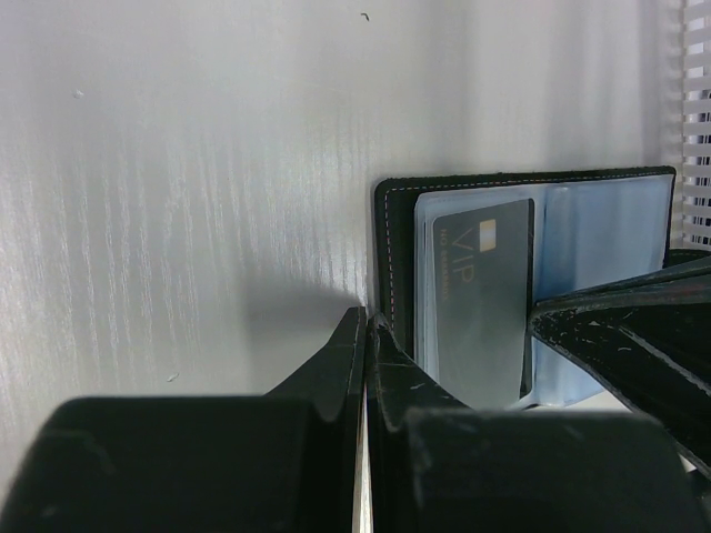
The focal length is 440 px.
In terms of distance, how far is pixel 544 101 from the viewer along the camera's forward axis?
167 millimetres

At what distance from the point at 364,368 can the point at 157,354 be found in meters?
0.068

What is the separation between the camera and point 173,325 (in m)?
0.127

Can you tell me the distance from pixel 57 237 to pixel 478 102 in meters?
0.138

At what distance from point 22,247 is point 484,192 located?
0.462 feet

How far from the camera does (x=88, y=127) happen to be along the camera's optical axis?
109 mm

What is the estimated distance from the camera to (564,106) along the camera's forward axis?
17.1 cm

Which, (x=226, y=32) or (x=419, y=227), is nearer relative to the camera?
(x=226, y=32)

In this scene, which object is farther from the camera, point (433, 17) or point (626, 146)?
point (626, 146)

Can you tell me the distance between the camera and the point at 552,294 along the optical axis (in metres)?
0.175

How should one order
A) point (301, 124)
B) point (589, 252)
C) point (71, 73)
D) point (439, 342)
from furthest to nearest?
point (589, 252) → point (439, 342) → point (301, 124) → point (71, 73)

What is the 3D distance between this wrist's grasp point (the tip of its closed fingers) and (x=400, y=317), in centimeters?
1.3

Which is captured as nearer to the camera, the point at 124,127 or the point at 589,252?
the point at 124,127

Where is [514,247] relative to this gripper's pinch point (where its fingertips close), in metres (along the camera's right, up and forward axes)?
(0.057, 0.027, 0.014)

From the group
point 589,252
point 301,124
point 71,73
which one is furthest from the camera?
point 589,252

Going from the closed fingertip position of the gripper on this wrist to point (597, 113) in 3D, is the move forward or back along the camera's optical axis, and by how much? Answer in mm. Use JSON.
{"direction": "forward", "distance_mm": 30}

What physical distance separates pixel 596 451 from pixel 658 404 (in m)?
0.143

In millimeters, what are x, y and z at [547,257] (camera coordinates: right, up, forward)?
(74, 4, 172)

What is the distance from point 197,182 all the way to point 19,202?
4.2cm

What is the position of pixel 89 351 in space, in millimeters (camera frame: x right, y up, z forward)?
(-75, -23, 119)

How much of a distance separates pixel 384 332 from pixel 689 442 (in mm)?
105

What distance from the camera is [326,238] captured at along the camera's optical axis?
0.141m

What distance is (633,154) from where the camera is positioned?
19.3 cm

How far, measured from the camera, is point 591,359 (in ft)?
0.517

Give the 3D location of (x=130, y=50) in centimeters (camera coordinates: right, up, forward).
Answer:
(-5.9, 5.5, 10.9)

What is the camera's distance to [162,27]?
0.111m

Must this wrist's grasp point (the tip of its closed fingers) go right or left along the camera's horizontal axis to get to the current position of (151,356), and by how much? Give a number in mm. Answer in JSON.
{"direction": "left", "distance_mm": 62}
